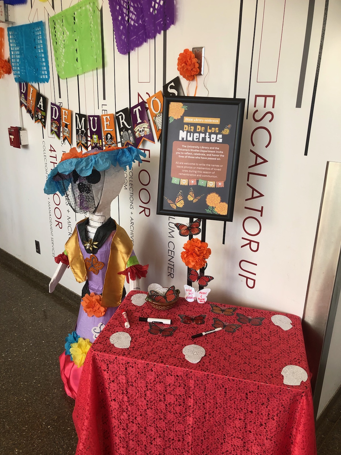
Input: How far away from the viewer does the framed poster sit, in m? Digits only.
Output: 1.98
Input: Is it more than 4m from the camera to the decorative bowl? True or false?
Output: false
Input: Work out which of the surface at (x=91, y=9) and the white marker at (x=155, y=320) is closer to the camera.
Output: white marker at (x=155, y=320)
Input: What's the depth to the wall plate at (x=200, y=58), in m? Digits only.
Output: 2.07
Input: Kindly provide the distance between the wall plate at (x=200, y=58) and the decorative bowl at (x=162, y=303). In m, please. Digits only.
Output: 1.01
